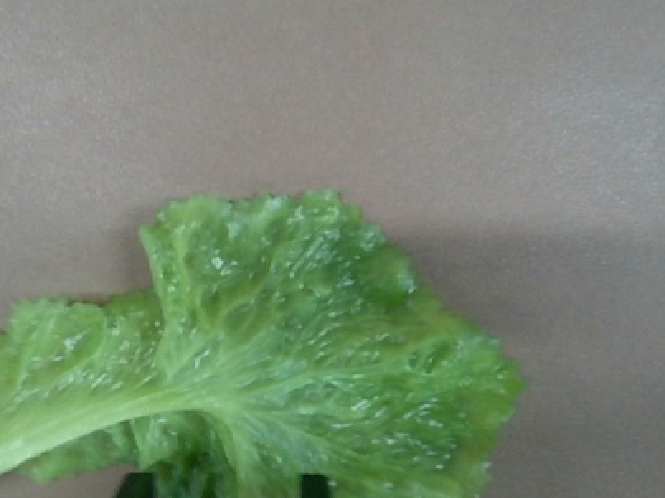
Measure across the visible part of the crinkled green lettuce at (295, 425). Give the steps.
True span ≈ 14.1 cm
Opposite edges: (7, 328), (481, 488)
Span in pixels = sqrt((481 - 7)^2 + (488 - 328)^2) = 500 px
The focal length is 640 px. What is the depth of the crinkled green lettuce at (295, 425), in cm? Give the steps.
Distance = focal length * true span / span in pixels = 640 * 14.1 / 500 = 18.0 cm
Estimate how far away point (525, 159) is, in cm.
18.3
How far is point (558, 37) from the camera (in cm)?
17.8
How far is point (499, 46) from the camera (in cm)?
17.8
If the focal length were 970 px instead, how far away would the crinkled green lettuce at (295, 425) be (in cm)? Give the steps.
Distance = focal length * true span / span in pixels = 970 * 14.1 / 500 = 27.4 cm
